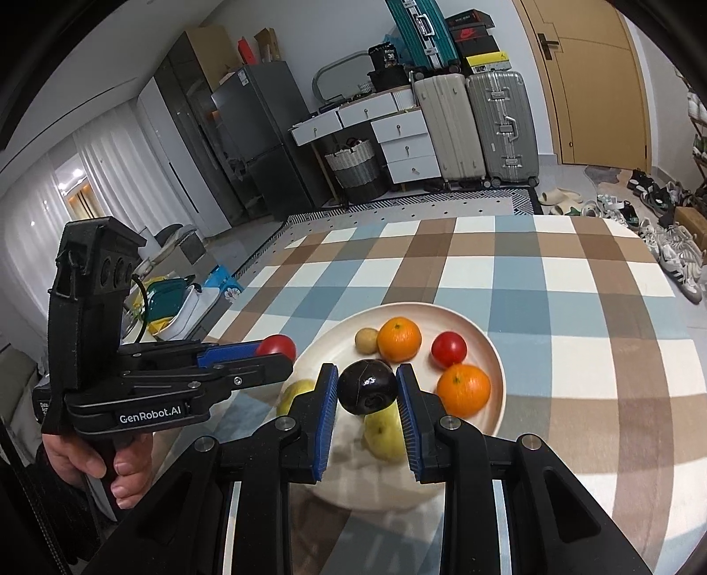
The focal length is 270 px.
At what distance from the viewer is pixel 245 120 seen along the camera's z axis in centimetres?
216.9

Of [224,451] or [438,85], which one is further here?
[438,85]

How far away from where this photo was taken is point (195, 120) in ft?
8.447

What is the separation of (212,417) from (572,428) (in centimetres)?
41.9

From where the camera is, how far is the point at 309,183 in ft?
8.634

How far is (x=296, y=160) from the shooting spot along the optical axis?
2.432 metres

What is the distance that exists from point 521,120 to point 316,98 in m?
2.212

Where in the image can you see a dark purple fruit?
(366, 387)

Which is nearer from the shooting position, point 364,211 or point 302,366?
point 302,366

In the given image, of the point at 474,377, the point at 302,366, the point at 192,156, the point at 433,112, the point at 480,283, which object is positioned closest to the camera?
the point at 474,377

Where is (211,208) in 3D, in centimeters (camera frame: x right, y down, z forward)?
(-246.8, -156.8, 362.7)

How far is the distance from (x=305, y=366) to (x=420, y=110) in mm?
2065

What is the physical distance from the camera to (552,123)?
1.773m

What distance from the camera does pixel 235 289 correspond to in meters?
1.531

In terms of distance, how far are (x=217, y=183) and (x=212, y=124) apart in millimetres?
963

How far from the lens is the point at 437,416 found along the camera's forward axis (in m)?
0.083

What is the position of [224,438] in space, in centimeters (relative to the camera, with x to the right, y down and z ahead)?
(-17.8, 16.5, 27.8)

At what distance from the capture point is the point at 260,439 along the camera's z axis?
68 millimetres
